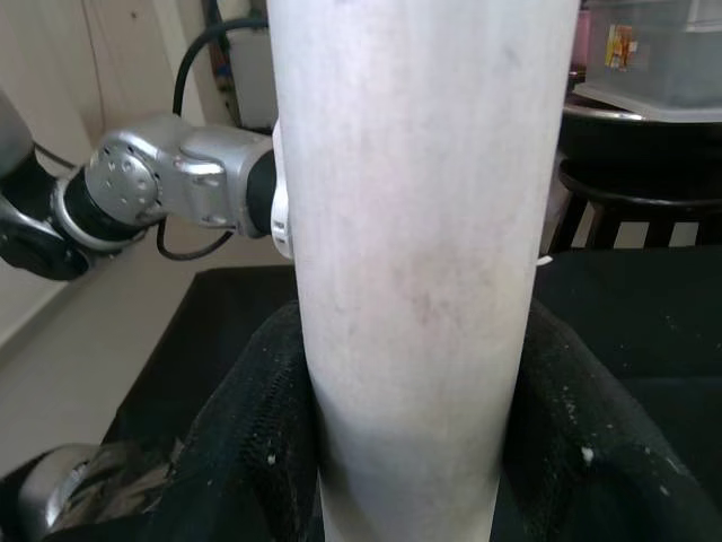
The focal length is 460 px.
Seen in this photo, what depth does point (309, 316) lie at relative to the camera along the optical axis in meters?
0.06

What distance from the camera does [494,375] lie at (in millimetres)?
63

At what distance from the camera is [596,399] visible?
0.06 m

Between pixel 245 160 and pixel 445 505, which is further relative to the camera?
pixel 245 160

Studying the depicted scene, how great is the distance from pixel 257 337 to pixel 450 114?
0.05 meters

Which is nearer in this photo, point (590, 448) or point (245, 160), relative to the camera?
point (590, 448)

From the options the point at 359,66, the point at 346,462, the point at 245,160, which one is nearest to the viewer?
the point at 359,66

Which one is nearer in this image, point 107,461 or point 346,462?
point 346,462

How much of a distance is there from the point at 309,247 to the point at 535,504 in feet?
0.16

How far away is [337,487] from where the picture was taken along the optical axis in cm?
7.6

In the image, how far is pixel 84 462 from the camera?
31.4 centimetres

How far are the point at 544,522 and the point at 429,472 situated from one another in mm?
17

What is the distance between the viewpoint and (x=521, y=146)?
5.4cm

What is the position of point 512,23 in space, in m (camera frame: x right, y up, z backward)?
(0.017, 0.027, -0.049)

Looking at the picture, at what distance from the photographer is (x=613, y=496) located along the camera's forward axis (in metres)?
0.05

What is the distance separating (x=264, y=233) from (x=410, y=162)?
198mm

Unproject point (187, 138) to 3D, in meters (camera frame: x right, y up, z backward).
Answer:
(-0.096, 0.072, -0.253)

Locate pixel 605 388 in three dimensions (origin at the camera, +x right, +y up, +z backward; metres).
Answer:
(0.034, -0.017, -0.063)

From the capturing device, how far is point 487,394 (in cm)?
6.4

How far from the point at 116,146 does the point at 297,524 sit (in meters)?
0.26

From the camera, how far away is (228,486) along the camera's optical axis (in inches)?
2.13

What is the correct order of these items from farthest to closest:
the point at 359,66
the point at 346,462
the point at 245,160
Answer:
the point at 245,160 > the point at 346,462 > the point at 359,66
